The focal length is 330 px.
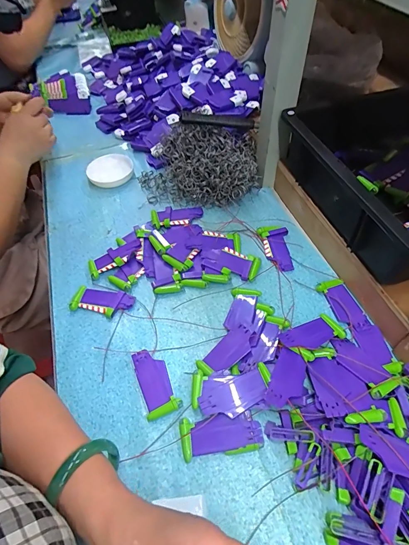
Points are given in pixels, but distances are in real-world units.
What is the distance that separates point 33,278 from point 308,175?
59.1 cm

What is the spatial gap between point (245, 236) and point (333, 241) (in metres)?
0.138

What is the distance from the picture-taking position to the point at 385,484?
0.316 m

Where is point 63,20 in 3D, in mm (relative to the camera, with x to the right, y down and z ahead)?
(-506, -908, 1168)

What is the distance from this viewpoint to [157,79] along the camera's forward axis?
2.535 feet

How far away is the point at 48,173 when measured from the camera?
0.687m

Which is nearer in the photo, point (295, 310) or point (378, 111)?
point (295, 310)

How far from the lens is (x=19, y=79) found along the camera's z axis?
3.503ft

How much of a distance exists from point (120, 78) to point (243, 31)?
367mm

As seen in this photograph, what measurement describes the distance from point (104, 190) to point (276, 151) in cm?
33.4

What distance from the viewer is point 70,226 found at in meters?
0.589

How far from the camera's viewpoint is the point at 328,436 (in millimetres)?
350

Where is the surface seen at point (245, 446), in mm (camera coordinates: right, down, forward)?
(45, 191, 355)

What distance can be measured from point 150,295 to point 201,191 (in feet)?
0.701

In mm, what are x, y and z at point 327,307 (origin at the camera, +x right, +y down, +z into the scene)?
(174, 50, 461)

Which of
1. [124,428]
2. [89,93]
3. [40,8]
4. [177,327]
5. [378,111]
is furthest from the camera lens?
[40,8]

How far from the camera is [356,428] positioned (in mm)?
347

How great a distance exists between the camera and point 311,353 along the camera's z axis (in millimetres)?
404

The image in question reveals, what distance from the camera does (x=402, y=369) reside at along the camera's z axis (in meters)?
0.398

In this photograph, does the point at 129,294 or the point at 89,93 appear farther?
the point at 89,93

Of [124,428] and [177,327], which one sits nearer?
[124,428]

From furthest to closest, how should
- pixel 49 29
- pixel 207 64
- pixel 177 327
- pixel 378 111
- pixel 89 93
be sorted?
pixel 49 29, pixel 89 93, pixel 207 64, pixel 378 111, pixel 177 327

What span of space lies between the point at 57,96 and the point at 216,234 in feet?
2.113
